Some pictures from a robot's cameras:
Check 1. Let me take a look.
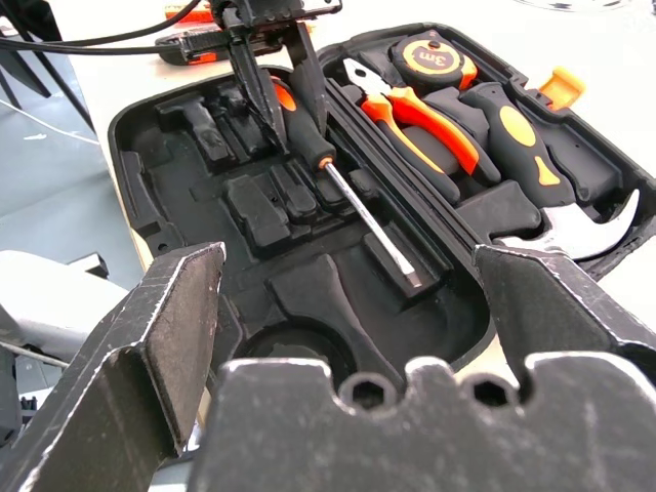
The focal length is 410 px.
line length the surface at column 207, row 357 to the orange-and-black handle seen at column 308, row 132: 19.2cm
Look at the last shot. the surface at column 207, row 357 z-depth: 8.6cm
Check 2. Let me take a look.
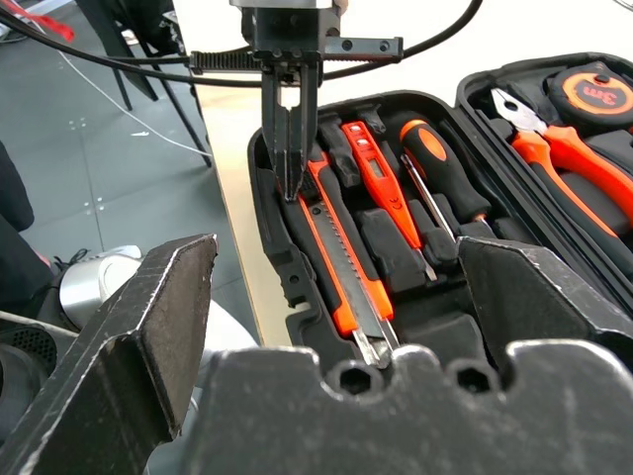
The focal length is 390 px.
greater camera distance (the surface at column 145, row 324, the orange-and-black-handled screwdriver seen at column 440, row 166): the orange-and-black-handled screwdriver seen at column 440, row 166
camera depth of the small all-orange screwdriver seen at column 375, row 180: 23.5cm
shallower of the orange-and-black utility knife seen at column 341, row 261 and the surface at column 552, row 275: the surface at column 552, row 275
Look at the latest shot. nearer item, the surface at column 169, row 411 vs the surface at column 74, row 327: the surface at column 169, row 411
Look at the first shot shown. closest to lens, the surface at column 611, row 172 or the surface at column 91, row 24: the surface at column 611, row 172
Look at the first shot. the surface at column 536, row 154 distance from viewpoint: 25.8cm
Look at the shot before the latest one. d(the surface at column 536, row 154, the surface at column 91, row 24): 39.9cm
